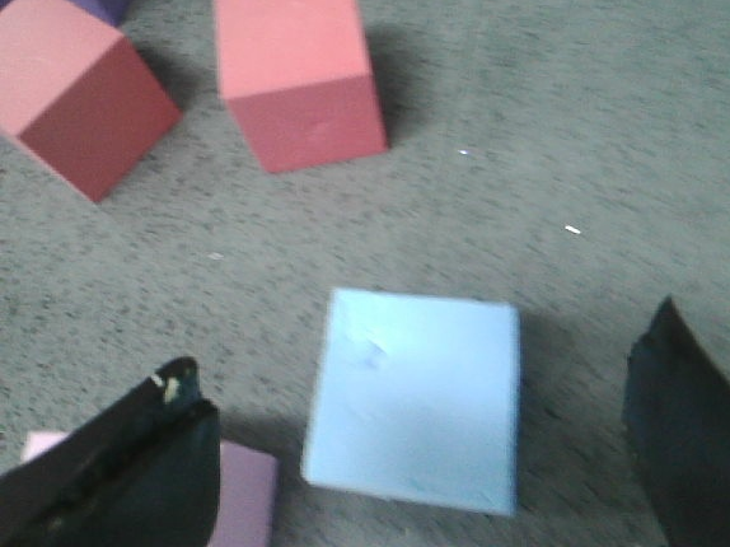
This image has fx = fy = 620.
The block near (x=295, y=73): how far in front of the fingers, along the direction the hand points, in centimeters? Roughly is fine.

16 centimeters

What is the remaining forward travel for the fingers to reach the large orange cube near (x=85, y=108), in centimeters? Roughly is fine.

17 centimeters

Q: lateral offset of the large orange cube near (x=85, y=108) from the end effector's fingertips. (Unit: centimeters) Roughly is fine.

Left 14 centimeters

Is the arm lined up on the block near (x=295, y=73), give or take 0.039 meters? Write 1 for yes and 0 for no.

0

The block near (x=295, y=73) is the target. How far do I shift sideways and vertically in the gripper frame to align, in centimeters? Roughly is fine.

Left 5 centimeters / up 4 centimeters

